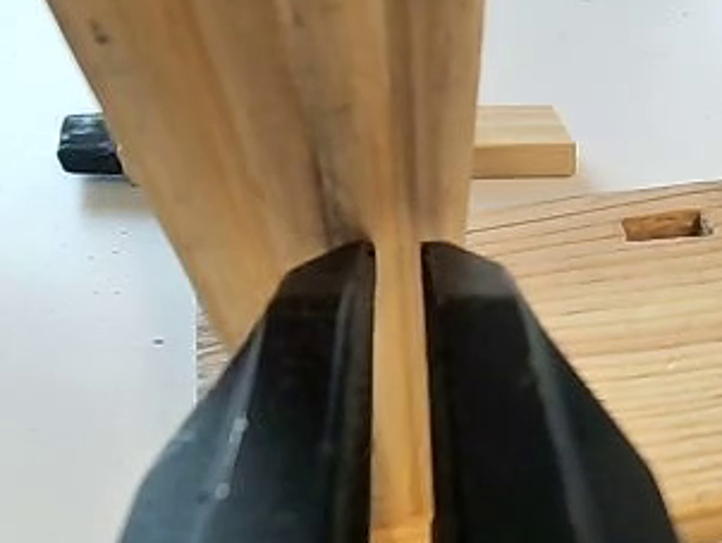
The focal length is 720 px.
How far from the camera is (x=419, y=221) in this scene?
0.103m

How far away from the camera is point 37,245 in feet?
1.049

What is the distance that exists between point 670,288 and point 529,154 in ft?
0.322

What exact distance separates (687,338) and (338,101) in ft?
0.576

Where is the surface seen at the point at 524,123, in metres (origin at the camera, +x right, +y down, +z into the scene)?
(0.074, -0.067, 0.319)

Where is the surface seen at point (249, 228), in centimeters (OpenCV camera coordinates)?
(-1.6, -0.6, 10.5)

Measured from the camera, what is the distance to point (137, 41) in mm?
84

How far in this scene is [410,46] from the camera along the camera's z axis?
0.084 m

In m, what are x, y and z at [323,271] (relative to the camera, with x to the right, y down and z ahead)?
(-0.004, 0.000, 0.090)

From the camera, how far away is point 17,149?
36.7 cm

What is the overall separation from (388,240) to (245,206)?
0.81 inches

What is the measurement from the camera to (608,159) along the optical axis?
33.9 centimetres

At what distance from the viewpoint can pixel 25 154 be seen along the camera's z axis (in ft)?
1.192

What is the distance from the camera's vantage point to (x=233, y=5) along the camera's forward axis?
0.080 metres

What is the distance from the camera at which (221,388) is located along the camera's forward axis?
0.243ft

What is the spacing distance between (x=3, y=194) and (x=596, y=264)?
0.864 feet

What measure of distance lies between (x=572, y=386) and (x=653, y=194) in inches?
8.81
